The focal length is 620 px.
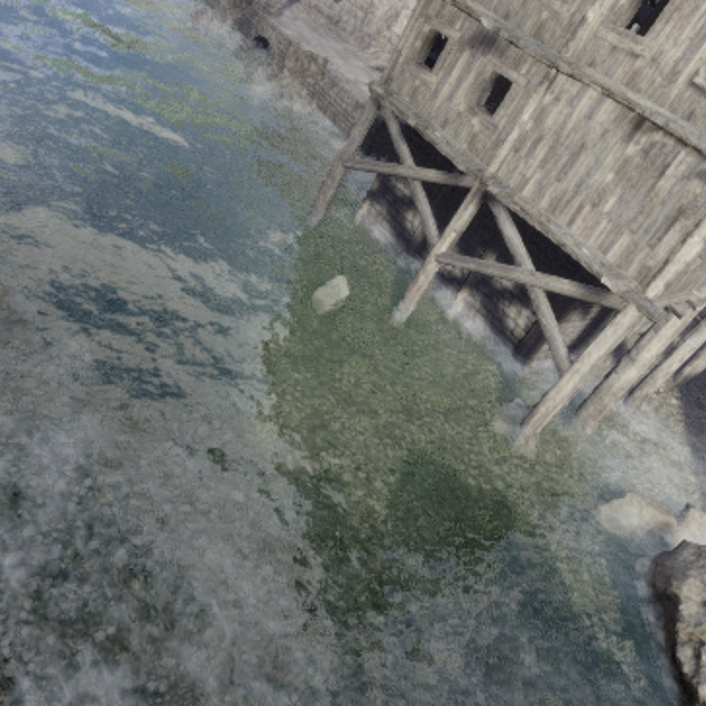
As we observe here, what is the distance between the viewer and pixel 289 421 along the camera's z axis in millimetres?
13147

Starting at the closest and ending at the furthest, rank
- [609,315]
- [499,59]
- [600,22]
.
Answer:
1. [600,22]
2. [499,59]
3. [609,315]

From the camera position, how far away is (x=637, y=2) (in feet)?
42.5

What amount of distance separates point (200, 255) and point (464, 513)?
9.30 m

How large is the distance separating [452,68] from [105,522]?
13391mm

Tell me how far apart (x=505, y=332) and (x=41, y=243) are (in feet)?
41.0

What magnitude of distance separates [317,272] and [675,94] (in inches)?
373

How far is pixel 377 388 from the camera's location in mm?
15216

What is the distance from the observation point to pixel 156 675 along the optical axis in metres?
8.24

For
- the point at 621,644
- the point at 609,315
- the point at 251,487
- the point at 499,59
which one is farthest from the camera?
the point at 609,315

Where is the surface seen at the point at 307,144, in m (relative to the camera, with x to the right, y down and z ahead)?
(-1.94, -8.45, 24.74)

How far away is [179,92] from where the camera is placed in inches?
952

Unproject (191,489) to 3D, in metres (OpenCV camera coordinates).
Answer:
(-2.88, 2.39, 10.70)

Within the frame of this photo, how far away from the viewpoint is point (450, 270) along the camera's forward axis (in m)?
19.2

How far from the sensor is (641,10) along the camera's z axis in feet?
70.1

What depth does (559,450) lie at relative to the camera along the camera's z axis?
15.9 meters

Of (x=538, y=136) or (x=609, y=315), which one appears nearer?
(x=538, y=136)

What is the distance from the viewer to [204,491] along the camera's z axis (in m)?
10.8

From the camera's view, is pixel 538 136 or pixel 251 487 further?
pixel 538 136

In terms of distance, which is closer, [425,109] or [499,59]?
[499,59]

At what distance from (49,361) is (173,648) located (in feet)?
19.3

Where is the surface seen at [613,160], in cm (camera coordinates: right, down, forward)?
(521, -396, 1332)

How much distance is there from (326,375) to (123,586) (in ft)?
23.5
